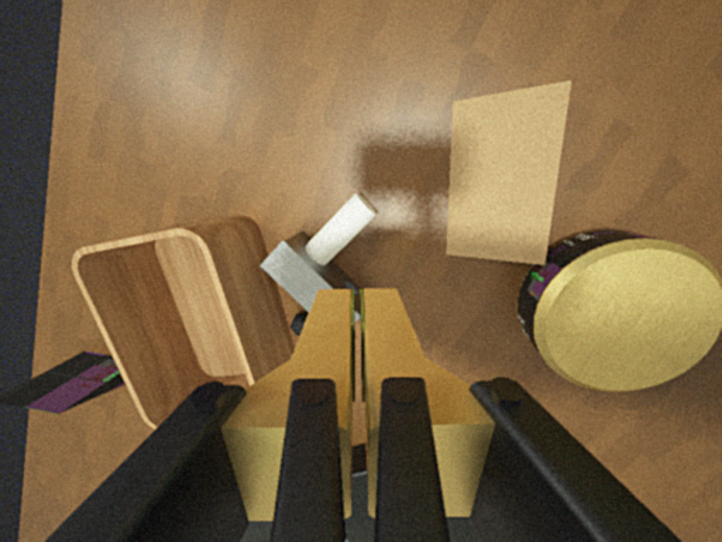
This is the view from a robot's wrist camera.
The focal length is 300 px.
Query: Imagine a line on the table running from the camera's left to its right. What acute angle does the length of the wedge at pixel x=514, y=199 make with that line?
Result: 88 deg.
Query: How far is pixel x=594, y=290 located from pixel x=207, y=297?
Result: 24 cm.
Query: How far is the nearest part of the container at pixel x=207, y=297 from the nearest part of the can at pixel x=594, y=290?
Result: 15 cm.
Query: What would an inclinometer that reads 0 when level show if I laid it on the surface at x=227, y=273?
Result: 90 deg.
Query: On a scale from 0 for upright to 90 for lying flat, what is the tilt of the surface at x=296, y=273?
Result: 90 deg.
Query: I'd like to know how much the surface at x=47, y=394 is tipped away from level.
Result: 90 deg.
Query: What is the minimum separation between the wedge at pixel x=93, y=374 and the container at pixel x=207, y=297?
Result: 6 cm.
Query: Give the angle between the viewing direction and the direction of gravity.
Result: 19 deg.
